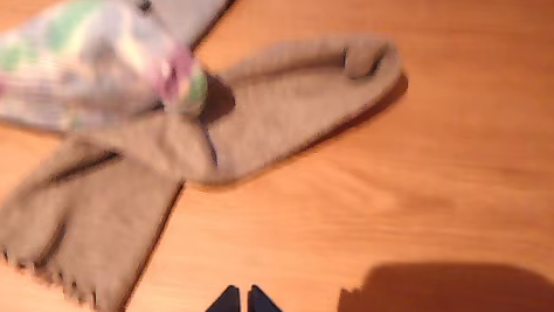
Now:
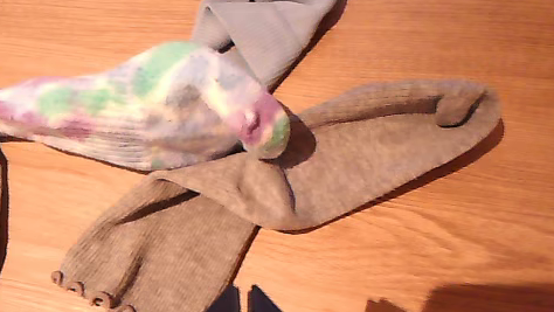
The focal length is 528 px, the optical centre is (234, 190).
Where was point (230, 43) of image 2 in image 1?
[147, 3]
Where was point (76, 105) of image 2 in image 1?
out of view
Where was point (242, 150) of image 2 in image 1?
[161, 106]
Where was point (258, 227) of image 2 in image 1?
[182, 185]
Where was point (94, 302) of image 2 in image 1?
[18, 269]
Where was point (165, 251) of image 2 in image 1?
[89, 214]
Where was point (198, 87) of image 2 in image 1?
[112, 40]
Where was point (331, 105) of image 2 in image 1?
[248, 62]
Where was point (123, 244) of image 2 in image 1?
[46, 209]
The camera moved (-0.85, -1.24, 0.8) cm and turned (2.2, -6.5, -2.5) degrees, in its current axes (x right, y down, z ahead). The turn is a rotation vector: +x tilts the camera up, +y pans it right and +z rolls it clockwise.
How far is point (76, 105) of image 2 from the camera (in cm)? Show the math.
Same point in image 1: out of view, so can't triangulate
Depth by eye ≈ 23.5 cm
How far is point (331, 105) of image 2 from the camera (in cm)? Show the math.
Same point in image 1: (248, 62)
Lens distortion: small
Without the rotation = (248, 62) rotated by (-2.2, 6.5, 2.5) degrees = (313, 84)
Disparity in y = 84 − 105 = -21 px
Pixels from centre = 84 − 190 = -106 px
Depth = (focal length × move down − pixels from centre × move ahead) / disparity = (528 × (-1.24) − (-106) × 0.8) / (-21) = (-654.72 − (-84.8)) / (-21) = -569.92 / (-21) = 27.1 cm
